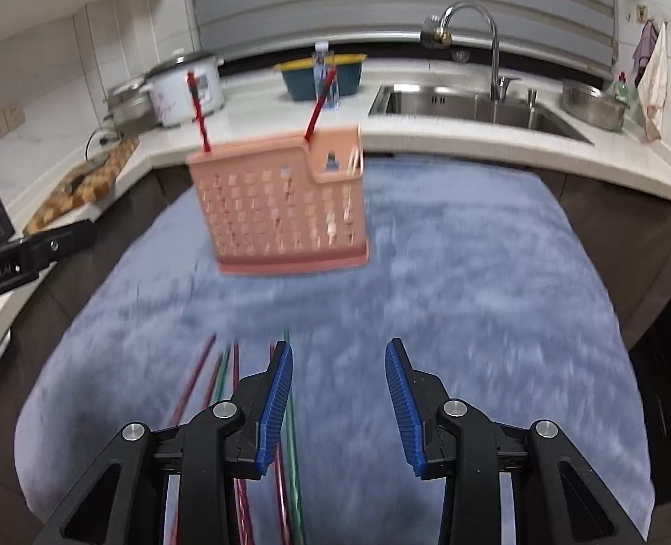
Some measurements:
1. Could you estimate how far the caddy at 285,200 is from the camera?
roughly 309 mm
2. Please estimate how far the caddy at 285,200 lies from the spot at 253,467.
roughly 274 mm
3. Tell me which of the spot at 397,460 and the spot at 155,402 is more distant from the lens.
the spot at 155,402
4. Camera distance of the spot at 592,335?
roughly 235 mm
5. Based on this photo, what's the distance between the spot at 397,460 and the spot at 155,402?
roughly 227 mm
